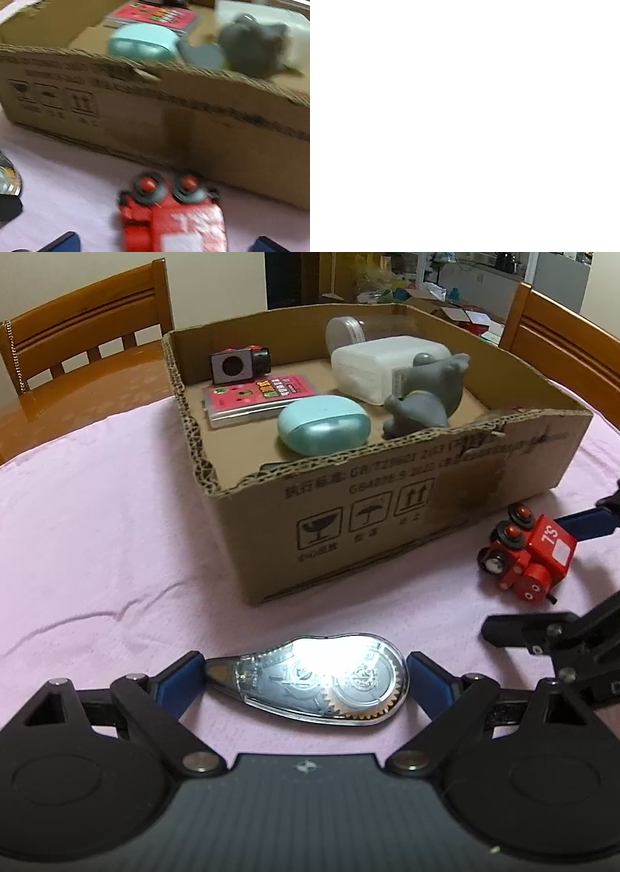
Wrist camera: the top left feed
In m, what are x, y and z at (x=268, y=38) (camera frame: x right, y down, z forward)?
(0.070, -0.057, 0.161)

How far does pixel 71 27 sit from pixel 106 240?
0.197 meters

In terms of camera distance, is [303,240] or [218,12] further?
[218,12]

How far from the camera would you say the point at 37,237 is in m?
0.147

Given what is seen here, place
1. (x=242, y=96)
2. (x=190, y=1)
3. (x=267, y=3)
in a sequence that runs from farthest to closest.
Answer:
(x=190, y=1) → (x=267, y=3) → (x=242, y=96)

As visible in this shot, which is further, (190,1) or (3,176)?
(190,1)

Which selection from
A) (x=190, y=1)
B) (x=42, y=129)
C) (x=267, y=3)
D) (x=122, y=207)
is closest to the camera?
(x=122, y=207)

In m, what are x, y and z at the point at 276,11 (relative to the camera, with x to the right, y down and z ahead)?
(0.104, -0.105, 0.219)

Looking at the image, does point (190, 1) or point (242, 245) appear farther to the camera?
point (190, 1)

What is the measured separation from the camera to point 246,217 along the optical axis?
15.3 centimetres

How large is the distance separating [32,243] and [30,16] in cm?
16.7

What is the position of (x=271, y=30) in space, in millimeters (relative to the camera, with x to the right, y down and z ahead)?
(71, -62, 160)

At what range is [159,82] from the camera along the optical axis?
12.7 centimetres

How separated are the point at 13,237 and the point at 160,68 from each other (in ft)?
0.424

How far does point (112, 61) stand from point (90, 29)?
0.559ft

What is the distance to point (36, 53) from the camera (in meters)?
0.141

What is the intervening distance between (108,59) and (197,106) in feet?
0.153

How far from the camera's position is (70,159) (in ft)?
0.607

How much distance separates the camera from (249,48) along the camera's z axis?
16.8cm

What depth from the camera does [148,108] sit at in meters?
0.141

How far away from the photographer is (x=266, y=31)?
160 millimetres

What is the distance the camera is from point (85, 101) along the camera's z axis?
15.6 cm

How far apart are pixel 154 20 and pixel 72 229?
0.206 m
